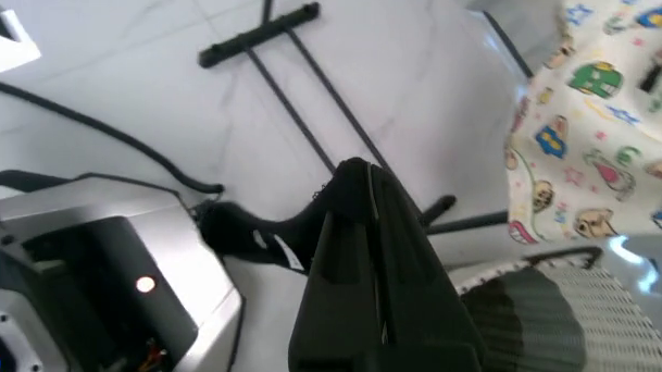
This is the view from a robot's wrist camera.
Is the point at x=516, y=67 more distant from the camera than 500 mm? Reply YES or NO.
YES.
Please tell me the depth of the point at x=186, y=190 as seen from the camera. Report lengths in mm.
Approx. 876 mm.
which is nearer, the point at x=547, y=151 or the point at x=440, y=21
The point at x=547, y=151.
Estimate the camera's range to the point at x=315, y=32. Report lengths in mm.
Approx. 1075 mm.
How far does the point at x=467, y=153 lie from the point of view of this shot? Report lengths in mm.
Approx. 1142 mm.
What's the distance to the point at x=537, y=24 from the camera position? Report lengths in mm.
Approx. 1178 mm.
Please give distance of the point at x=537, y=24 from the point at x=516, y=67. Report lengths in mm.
Approx. 150 mm.
